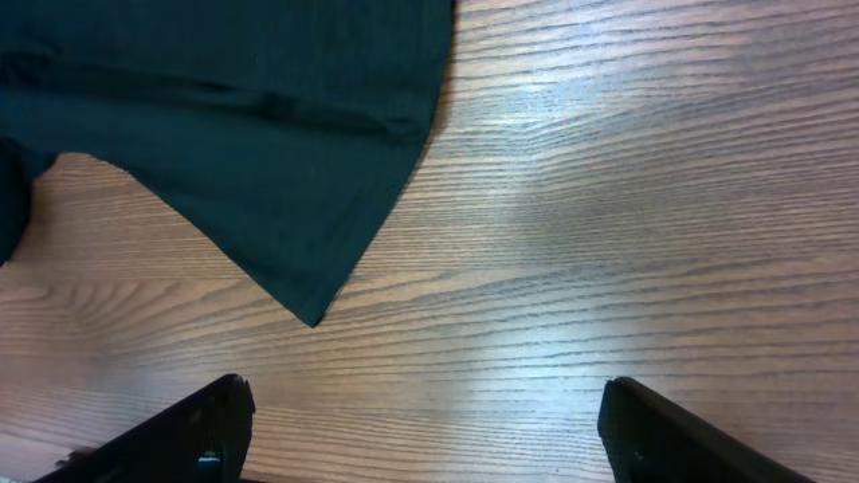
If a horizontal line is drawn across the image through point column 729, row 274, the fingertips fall below it.
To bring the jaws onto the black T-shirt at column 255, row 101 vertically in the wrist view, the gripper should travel 3.2 cm up.
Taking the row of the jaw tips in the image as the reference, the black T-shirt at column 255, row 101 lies above it.
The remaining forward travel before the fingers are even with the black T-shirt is 25.9 cm.
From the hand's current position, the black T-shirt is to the left.
